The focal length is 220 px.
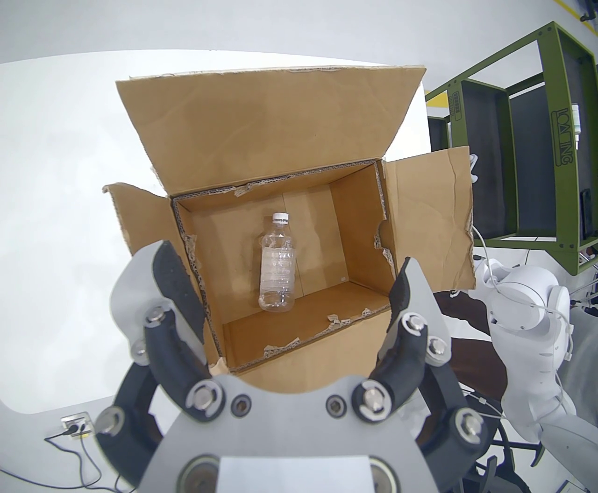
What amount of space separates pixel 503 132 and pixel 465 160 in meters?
1.063

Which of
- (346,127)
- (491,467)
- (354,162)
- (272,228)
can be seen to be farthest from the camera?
(491,467)

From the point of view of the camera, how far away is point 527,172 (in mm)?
997

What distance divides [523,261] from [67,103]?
2756 millimetres

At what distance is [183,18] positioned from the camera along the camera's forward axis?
0.897 metres

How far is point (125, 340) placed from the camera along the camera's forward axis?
382 mm

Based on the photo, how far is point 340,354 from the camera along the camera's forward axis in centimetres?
32.7

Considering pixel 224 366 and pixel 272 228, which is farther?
pixel 272 228

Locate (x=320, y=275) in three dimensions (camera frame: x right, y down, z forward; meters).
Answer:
(0.065, 0.057, 0.496)

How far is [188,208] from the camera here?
0.336 metres

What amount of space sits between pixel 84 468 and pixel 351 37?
97.72 inches

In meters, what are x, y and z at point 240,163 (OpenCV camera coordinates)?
(-0.057, -0.096, 0.247)

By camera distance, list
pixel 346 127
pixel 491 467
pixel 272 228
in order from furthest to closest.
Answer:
pixel 491 467 > pixel 272 228 > pixel 346 127

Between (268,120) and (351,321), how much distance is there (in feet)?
0.970

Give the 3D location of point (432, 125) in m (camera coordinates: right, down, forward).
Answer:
(0.787, -0.692, 1.200)

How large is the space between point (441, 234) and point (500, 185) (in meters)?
1.032

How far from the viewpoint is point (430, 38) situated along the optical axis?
4.333ft

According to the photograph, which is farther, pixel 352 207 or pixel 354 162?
pixel 352 207

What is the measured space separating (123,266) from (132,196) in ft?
0.951

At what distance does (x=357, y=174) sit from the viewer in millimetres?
382

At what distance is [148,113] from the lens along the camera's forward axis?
17.0cm

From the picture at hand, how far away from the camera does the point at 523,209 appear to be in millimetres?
1012

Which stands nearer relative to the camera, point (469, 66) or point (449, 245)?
point (449, 245)
